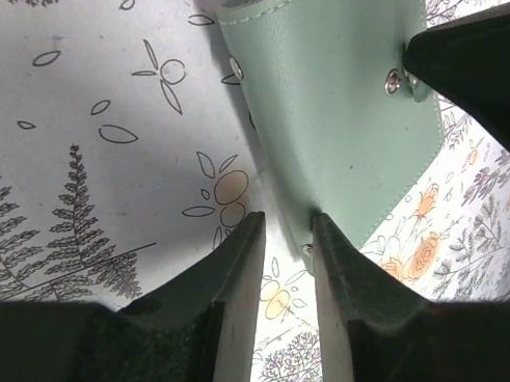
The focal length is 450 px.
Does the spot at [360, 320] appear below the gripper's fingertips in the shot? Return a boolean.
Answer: true
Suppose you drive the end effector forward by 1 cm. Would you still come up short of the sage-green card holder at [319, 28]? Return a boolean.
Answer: true
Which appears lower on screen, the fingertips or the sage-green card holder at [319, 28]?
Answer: the fingertips
